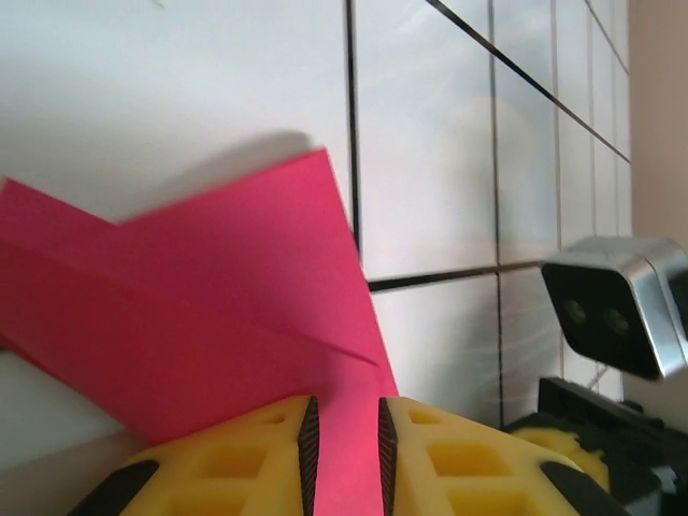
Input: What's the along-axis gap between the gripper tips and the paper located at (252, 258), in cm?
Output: 0.8 cm
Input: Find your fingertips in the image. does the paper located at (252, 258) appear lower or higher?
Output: higher
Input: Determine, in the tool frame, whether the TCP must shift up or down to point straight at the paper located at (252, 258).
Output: up
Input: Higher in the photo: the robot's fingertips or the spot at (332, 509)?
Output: the robot's fingertips
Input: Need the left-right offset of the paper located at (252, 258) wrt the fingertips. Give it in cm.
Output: left: 2.0 cm
